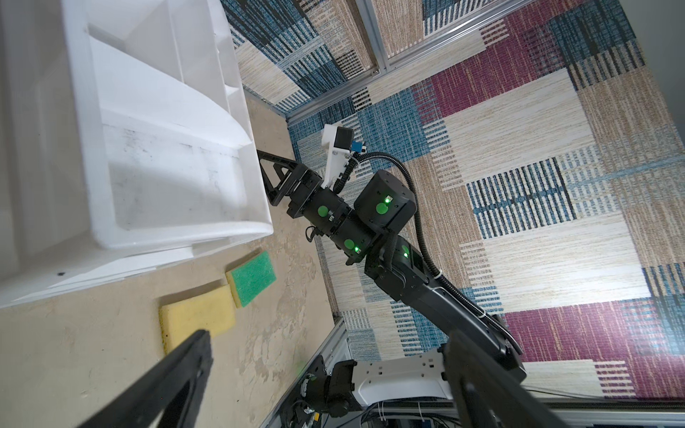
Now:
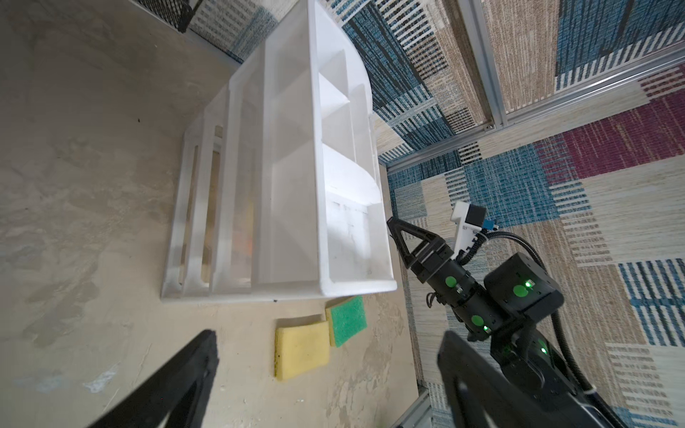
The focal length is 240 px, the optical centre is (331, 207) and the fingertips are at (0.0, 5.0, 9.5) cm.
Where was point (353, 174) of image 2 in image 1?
[190, 101]
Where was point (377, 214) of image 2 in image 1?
[250, 157]
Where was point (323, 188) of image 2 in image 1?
[92, 99]
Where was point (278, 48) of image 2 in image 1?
out of view
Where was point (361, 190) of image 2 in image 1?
[220, 128]
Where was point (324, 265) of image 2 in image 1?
[100, 207]
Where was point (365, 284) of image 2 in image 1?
[209, 228]
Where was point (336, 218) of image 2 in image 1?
[188, 163]
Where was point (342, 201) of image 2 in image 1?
[196, 142]
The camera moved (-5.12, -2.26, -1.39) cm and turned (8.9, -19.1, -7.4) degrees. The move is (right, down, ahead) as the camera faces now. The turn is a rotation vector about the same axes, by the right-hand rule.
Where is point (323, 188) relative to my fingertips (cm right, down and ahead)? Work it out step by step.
Same point in image 1: (92, 99)
Lens distortion: small
With the camera's turn undone = (92, 99) rotated by (-8.9, 19.1, 7.4) degrees = (231, 140)
Shift in x = 231 − 323 = -92 px
Pixels from centre = 231 − 331 = -100 px
Depth = (focal length × move right − pixels from centre × move ahead) / shift = (240 × (-5.12) − (-100) × (-1.39)) / (-92) = (-1228.8 − 139) / (-92) = -1367.8 / (-92) = 14.9 cm
Right of the camera = (x − centre x) × depth / focal length = (323 − 331) × 14.9 / 240 = -0.5 cm
Down from the camera = (y − centre y) × depth / focal length = (188 − 207) × 14.9 / 240 = -1.2 cm
Offset = (right, down, depth) − fingertips = (-0.5, -1.2, 14.9) − (0.0, 5.0, 9.5) = (-0.5, -6.2, 5.4) cm
Is that point where the fingertips would close? no
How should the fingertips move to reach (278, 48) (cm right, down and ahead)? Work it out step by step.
Same point in image 1: out of view, so can't triangulate
Depth by eye ≈ 19.7 cm
Right of the camera ≈ -4.4 cm
Down from the camera ≈ -12.3 cm
Offset = (right, down, depth) − fingertips = (-4.4, -12.3, 19.7) − (0.0, 5.0, 9.5) = (-4.4, -17.3, 10.2) cm
Is that point where the fingertips would close? no
